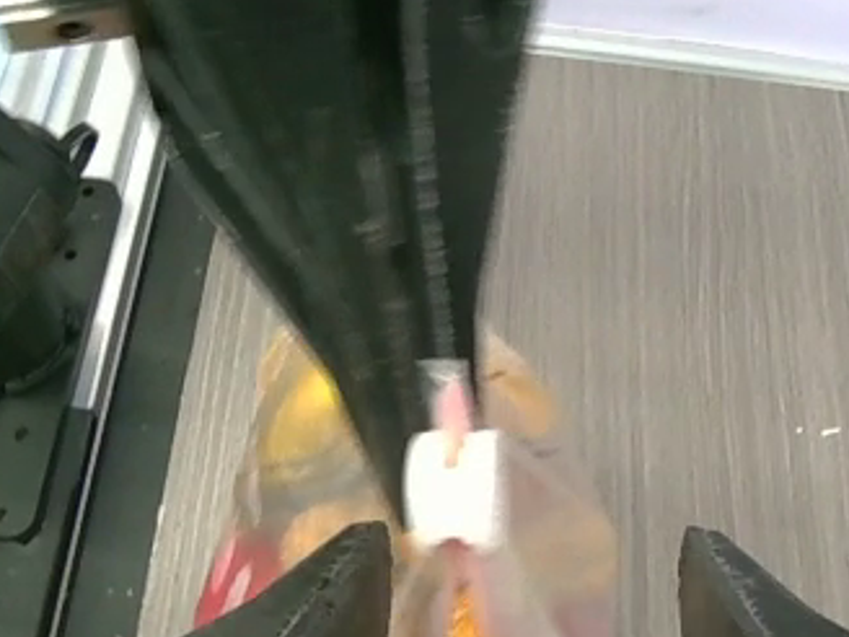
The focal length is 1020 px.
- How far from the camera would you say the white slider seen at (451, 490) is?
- about 13.1 cm
